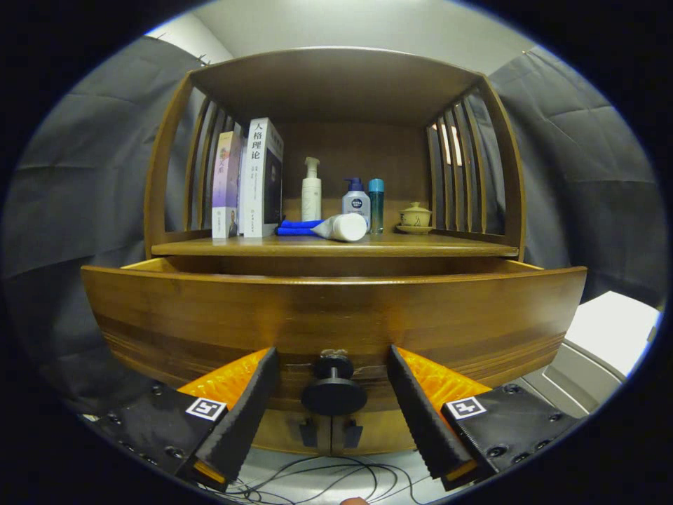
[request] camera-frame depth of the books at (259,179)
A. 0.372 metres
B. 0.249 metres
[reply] A.
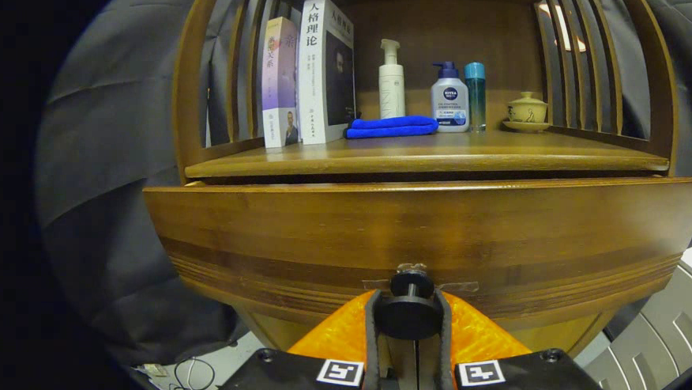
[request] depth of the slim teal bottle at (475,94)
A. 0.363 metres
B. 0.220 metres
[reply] A.
